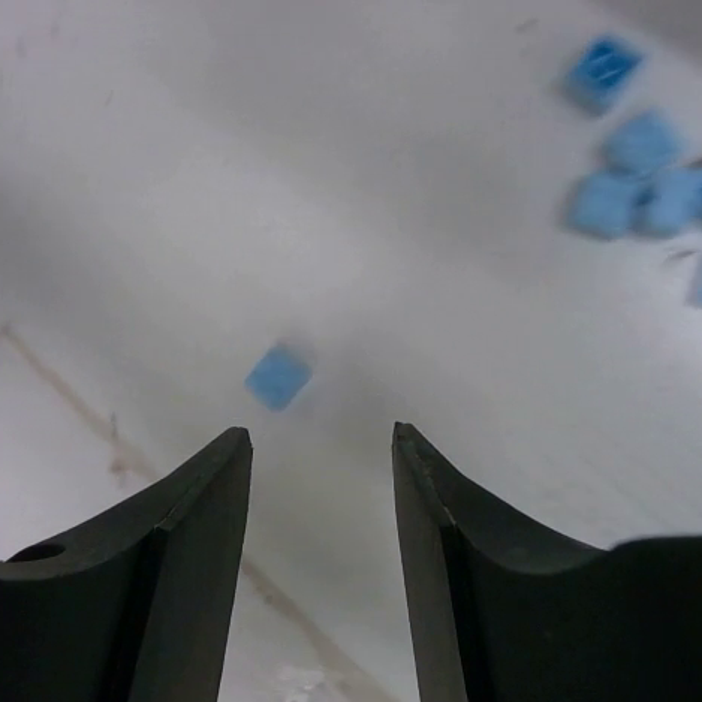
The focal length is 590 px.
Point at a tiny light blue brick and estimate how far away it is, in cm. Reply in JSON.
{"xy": [645, 142], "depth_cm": 17.0}
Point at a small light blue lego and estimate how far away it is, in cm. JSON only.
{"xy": [609, 63], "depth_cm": 17.2}
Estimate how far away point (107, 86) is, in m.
0.241
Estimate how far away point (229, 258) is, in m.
0.224
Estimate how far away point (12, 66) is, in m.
0.257
